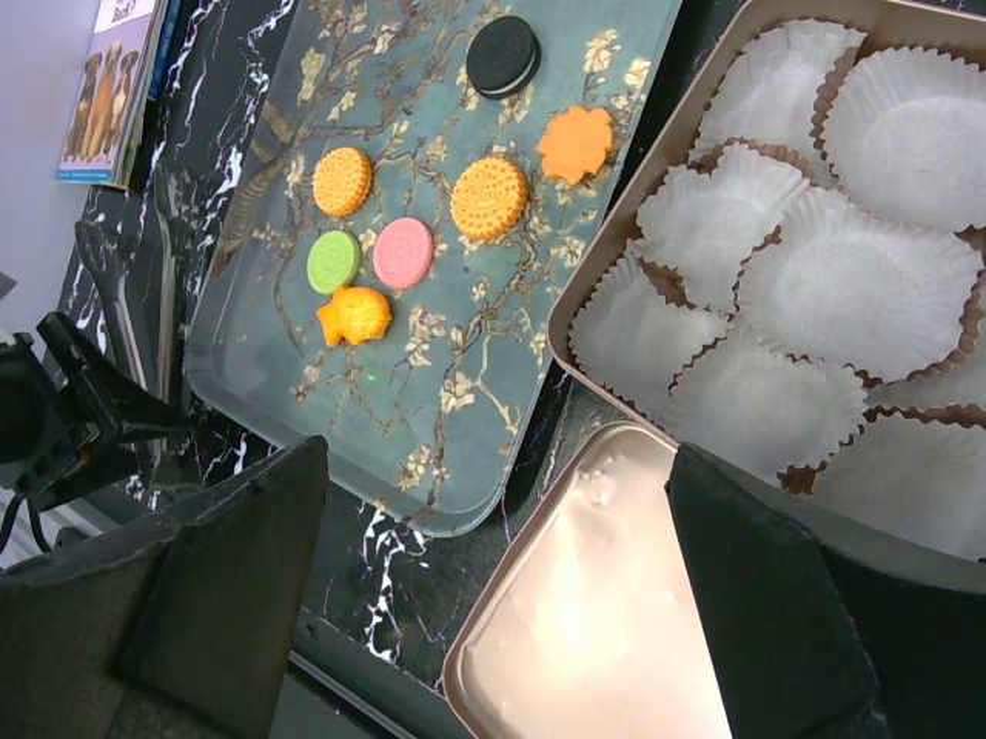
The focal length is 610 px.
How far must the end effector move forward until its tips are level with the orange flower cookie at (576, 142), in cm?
22.0 centimetres forward.
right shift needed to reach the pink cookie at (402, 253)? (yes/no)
No.
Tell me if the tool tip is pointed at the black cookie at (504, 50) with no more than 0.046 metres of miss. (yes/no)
Yes.
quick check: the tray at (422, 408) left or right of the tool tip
Left, no doubt.
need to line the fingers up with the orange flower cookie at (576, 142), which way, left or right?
From what I can see, right.
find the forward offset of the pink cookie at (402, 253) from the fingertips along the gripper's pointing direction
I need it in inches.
Looks like 8.7 inches.
